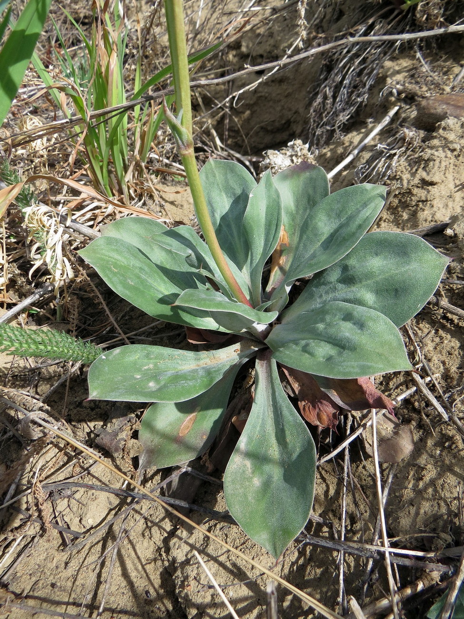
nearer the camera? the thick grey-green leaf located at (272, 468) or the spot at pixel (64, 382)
The thick grey-green leaf located at (272, 468).

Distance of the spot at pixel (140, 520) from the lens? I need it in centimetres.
24.2 cm.

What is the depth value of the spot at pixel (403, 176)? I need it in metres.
0.295 m.

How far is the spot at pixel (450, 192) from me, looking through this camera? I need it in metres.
0.281 m.

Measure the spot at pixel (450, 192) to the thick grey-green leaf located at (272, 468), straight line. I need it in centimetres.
17.8 cm.

